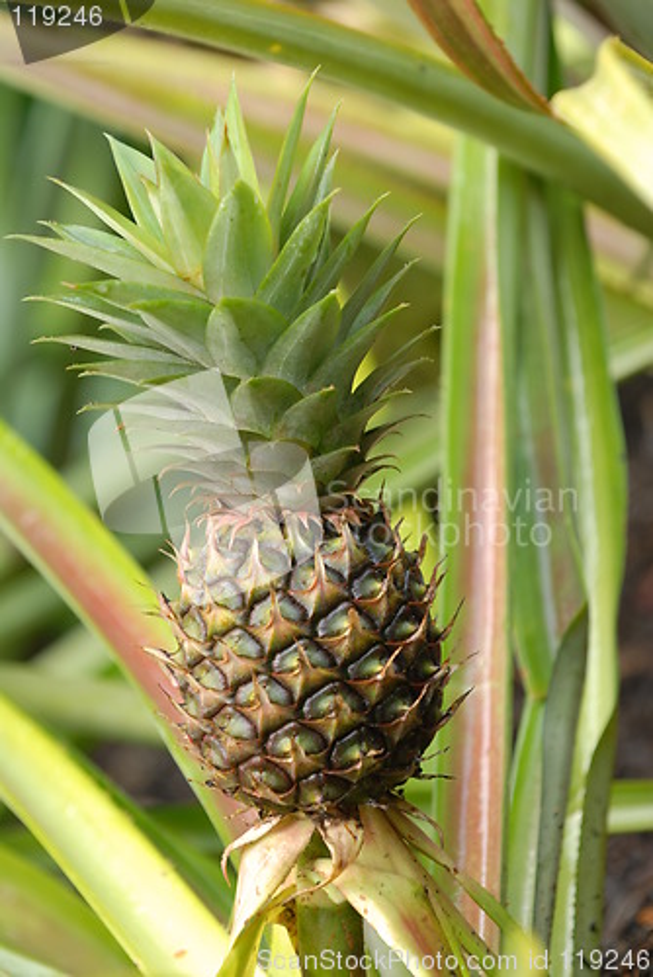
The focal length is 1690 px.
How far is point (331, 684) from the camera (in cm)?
67.2
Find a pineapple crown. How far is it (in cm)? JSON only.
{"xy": [241, 294], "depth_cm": 68.7}
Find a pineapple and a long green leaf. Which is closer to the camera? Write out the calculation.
Pineapple: at (249, 563), depth: about 67.9 cm
Long green leaf: at (478, 520), depth: about 89.5 cm
Comparison: 67.9 < 89.5
Closer to the camera: pineapple
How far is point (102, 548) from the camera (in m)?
0.87
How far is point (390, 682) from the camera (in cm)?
67.9
